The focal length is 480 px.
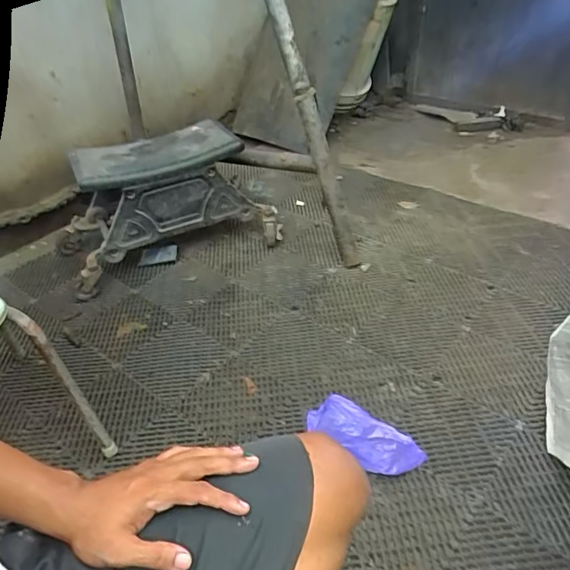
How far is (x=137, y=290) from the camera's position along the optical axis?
137.6 centimetres

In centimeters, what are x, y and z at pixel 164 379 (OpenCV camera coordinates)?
(-28.0, 21.8, 112.2)

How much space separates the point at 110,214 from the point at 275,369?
0.751 meters

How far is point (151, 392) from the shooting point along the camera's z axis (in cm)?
108.5

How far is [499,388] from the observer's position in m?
1.041

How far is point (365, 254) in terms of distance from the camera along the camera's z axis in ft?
4.794

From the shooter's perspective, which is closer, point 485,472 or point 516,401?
point 485,472

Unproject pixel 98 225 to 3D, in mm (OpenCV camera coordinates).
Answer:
(-574, -182, 1493)

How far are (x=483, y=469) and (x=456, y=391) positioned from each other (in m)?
0.179

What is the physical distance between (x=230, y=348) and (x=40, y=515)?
736 millimetres

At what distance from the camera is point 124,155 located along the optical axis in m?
1.333

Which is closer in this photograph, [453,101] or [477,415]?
[477,415]

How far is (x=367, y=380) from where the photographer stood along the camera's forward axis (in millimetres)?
1081

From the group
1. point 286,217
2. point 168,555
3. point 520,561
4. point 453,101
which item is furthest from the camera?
point 453,101

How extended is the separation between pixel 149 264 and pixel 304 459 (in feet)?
3.458

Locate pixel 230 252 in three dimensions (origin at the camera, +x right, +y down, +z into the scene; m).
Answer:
(-0.170, -0.101, 1.513)

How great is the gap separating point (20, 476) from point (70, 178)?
1.569 meters

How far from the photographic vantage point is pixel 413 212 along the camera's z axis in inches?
63.37

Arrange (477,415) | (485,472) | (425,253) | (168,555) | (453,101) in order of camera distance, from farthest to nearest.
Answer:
(453,101), (425,253), (477,415), (485,472), (168,555)

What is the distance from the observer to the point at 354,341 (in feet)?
3.878

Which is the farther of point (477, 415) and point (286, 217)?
point (286, 217)

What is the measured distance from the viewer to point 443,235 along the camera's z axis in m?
1.502

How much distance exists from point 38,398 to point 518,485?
1013 millimetres
